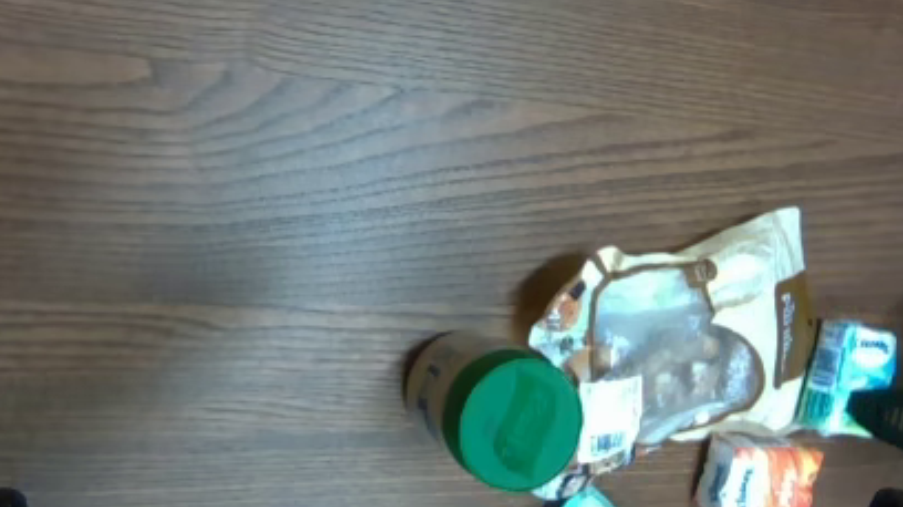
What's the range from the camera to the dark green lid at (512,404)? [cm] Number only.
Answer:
33.9
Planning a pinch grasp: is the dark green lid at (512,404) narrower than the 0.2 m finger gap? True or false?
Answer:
true
